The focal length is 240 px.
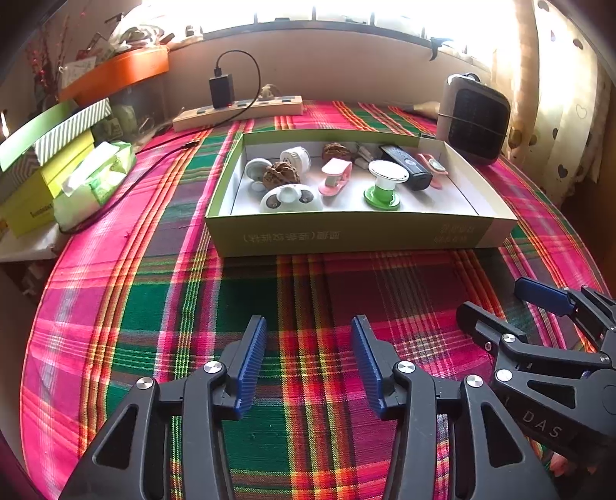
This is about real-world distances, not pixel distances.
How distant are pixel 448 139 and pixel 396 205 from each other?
202mm

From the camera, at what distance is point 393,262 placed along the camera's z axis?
15.6cm

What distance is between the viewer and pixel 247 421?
94 mm

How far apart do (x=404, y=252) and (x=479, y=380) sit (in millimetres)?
113

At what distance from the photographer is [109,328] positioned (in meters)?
0.118

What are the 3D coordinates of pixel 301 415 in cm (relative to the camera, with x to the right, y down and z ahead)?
(-0.3, 7.4, 9.7)

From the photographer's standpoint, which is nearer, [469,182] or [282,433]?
[282,433]

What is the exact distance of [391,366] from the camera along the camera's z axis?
0.250 feet

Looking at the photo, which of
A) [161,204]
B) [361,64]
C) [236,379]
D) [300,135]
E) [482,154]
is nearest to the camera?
[236,379]

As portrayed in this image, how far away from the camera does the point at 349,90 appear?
46.5 cm

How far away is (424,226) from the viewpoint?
138mm

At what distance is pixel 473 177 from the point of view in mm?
194

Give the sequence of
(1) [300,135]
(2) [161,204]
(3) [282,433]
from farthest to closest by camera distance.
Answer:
(1) [300,135], (2) [161,204], (3) [282,433]

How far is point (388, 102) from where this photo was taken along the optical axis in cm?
47.7

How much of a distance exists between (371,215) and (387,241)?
2.8 centimetres

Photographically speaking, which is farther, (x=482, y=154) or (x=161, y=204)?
(x=482, y=154)

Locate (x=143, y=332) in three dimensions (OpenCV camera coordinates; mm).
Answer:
(-104, 45, 120)

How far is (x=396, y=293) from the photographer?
0.141m

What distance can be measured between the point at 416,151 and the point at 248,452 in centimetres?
31.3

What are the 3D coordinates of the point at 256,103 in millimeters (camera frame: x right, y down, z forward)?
(-96, -294, 364)

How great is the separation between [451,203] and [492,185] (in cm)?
13.1

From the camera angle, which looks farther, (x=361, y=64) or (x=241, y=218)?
(x=361, y=64)

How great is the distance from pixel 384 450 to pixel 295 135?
0.879 feet
